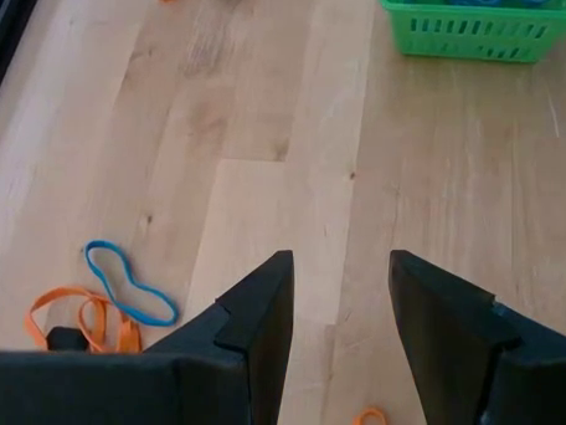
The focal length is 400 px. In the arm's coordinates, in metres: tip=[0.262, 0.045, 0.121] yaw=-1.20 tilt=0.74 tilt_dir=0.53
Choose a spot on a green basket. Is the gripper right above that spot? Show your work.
Green basket: pixel (442, 29)
Where the gripper would land: (357, 322)
Error right in the picture: about 0.060 m
Error up in the picture: about 0.161 m
Picture right, in the arm's axes = (cos(yaw), sin(yaw)) = (cos(-1.20), sin(-1.20)) = (0.362, -0.932)
Picture up, in the arm's axes = (-sin(yaw), cos(yaw)) = (0.932, 0.362)
Move = error right * picture right + error up * picture up = 0.060 * (0.362, -0.932) + 0.161 * (0.932, 0.362) = (0.172, 0.002) m
Goal = tip + move = (0.262, 0.045) + (0.172, 0.002) = (0.434, 0.047) m
Distance to move = sqrt(0.172^2 + 0.002^2) = 0.172 m
Lined up (within 0.02 m)? 0.172 >= 0.02, so no
